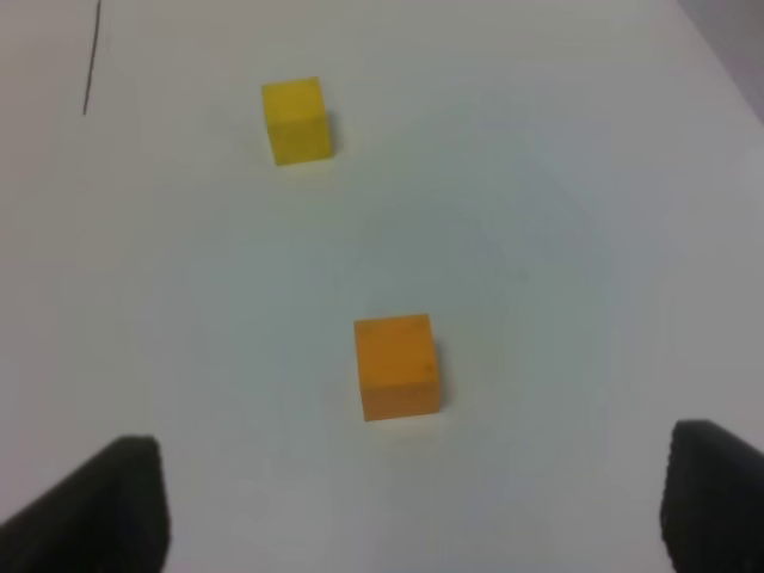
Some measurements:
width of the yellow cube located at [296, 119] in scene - 39 millimetres
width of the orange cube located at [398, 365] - 39 millimetres
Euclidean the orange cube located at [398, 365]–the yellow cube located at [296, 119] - 194 millimetres
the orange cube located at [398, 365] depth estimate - 359 millimetres
